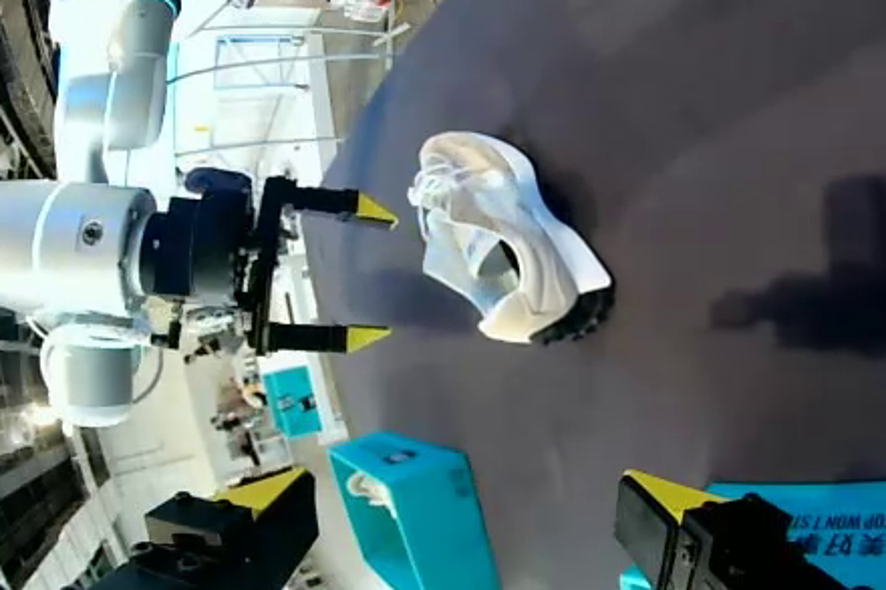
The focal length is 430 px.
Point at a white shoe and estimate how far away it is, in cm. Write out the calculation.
Location: (500, 266)
Opposite edges: (443, 280), (546, 209)
Size in pixels = √((546 - 443)² + (280 - 209)²) = 125 px
Actual size ≈ 12.3 cm
Distance from the camera = focal length · actual size / size in pixels = 430 · 12.3 / 125 = 42.3 cm
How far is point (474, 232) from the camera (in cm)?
39.3
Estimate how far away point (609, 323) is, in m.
0.386
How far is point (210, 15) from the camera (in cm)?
54.3
